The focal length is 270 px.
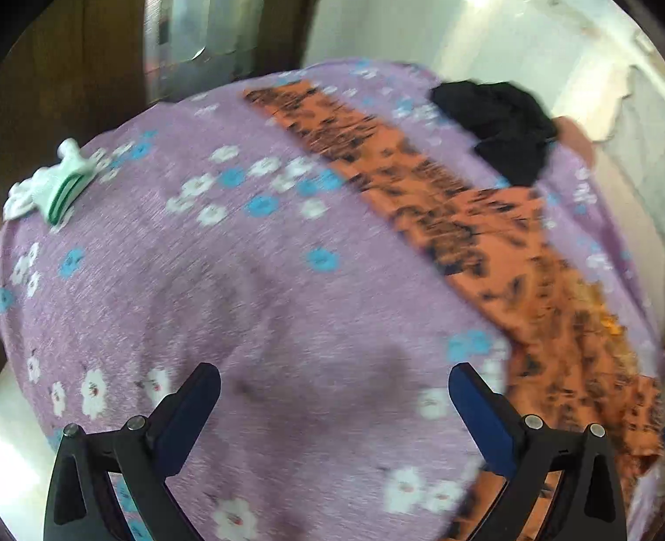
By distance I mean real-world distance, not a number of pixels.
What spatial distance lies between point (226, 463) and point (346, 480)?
2.05 inches

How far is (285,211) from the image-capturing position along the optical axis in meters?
0.172

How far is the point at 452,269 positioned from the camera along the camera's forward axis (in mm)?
174

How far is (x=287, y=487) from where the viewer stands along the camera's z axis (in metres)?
0.084

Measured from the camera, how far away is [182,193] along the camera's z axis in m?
0.159

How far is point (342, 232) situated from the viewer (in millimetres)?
175

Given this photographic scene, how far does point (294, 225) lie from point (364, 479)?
14.7 cm

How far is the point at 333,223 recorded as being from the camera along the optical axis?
0.582ft

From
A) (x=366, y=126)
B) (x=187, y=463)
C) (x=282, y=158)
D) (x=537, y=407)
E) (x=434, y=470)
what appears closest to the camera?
(x=187, y=463)

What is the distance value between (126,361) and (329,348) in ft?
0.332

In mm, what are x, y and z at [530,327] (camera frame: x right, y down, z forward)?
(142, 39, 151)

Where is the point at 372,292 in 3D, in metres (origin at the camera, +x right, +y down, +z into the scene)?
(0.023, 0.013, 0.153)

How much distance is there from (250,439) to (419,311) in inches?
4.55

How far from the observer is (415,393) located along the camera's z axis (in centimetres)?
12.3

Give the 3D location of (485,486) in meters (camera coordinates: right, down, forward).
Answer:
(0.085, 0.117, 0.093)

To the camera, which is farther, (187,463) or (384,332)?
(384,332)

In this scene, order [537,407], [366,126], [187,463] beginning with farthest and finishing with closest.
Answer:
1. [366,126]
2. [537,407]
3. [187,463]

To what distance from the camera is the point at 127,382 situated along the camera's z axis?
8.8 centimetres

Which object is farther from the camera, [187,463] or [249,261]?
[249,261]

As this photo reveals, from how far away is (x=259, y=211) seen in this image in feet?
0.545

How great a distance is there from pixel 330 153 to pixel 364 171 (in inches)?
1.34

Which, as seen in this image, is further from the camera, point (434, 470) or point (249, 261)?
point (249, 261)
